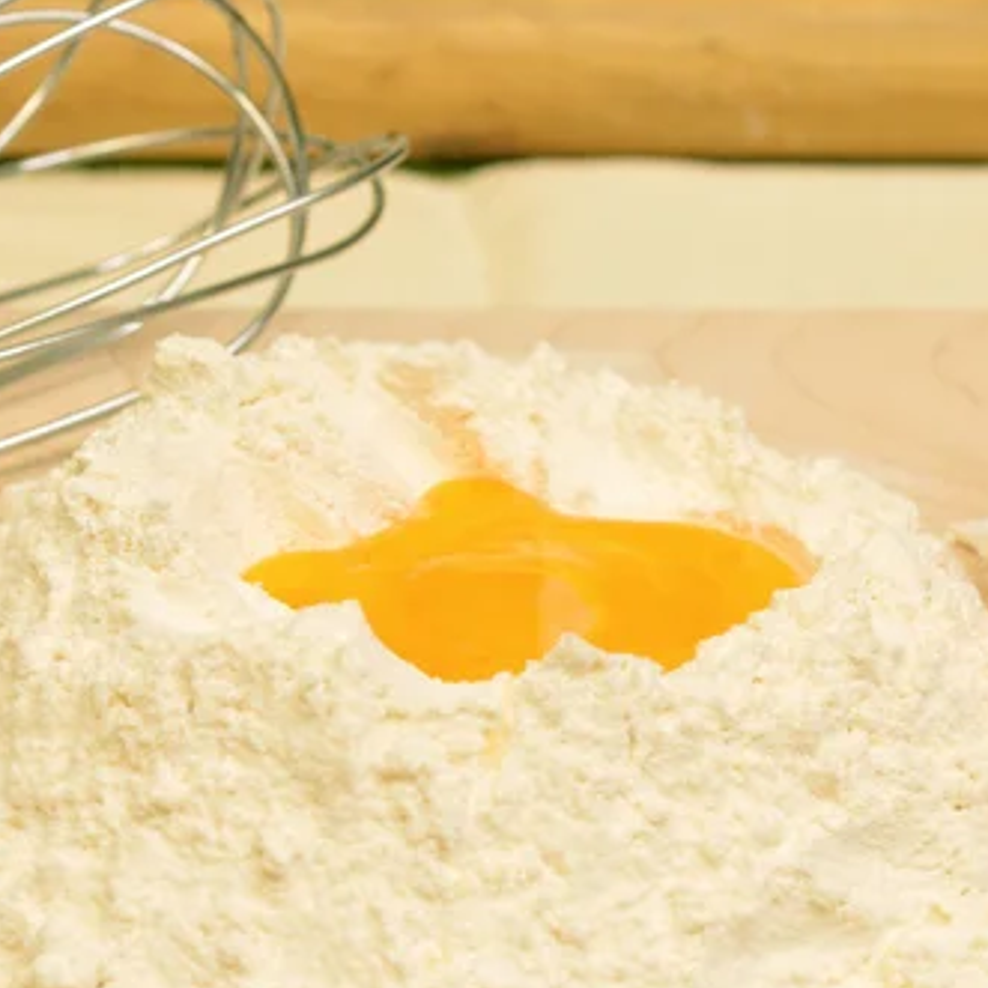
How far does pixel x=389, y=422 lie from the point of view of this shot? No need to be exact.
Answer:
446 millimetres
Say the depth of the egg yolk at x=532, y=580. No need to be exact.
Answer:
408 millimetres
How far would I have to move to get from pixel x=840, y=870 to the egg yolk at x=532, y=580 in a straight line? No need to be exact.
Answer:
54 millimetres
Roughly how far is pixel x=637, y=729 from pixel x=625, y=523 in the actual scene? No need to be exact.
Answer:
54 millimetres
